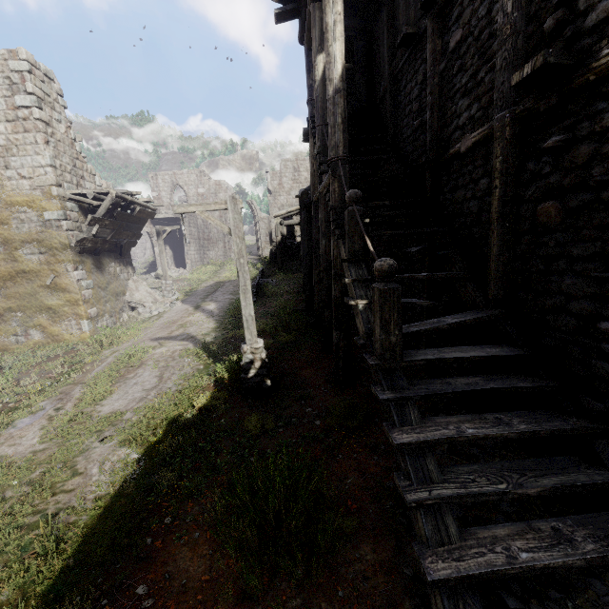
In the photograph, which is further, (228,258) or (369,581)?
(228,258)

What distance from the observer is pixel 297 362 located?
941 centimetres

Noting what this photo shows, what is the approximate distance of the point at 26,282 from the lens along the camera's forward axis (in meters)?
12.6

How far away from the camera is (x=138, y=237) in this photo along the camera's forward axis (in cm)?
1806

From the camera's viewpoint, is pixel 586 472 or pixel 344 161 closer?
pixel 586 472

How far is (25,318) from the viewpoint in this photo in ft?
42.2

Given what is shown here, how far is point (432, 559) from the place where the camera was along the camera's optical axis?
107 inches

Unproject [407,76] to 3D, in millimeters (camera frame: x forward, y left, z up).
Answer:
(7688, -2607, 5754)

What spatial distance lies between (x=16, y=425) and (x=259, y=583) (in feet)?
23.2

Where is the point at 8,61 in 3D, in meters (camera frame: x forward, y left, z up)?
(11.28, 10.98, 9.01)

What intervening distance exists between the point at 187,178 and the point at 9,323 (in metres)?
26.7

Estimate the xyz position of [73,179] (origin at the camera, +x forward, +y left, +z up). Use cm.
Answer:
(1353, 1025, 556)

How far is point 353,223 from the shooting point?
5.47 metres

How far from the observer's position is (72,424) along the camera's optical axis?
6.81m

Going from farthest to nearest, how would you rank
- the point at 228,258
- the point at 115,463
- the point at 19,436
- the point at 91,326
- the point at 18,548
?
the point at 228,258, the point at 91,326, the point at 19,436, the point at 115,463, the point at 18,548

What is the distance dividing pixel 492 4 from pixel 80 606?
9552 millimetres

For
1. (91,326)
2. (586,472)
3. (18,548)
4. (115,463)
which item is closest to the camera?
(586,472)

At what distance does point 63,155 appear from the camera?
42.6 ft

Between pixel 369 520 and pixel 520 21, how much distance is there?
22.2 feet

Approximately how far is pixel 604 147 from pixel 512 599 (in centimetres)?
444

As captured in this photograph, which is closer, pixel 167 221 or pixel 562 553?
pixel 562 553

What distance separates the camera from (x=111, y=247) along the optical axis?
15820mm

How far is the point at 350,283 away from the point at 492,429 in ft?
9.68
